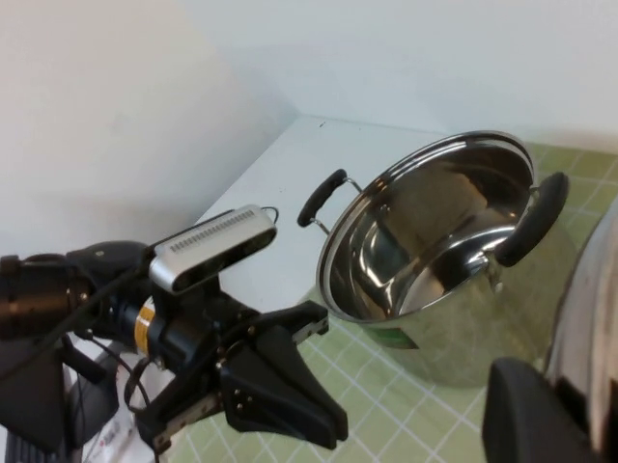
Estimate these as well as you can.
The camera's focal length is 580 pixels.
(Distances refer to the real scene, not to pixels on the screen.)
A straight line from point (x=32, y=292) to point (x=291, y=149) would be 0.9 meters long.
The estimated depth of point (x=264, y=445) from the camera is 0.7 meters.
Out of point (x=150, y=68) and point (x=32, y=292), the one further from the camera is point (x=150, y=68).
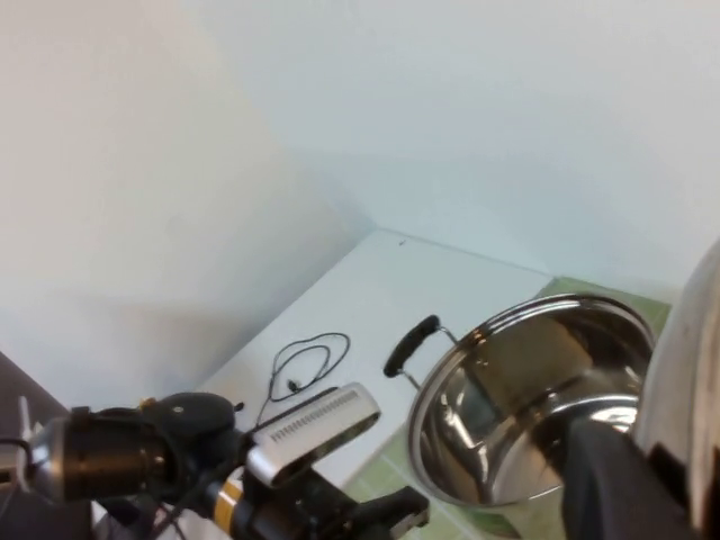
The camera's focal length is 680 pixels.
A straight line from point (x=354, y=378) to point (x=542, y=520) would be 0.5 meters long.
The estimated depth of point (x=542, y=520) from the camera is 0.5 meters.
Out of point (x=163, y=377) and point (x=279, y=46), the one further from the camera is point (x=163, y=377).
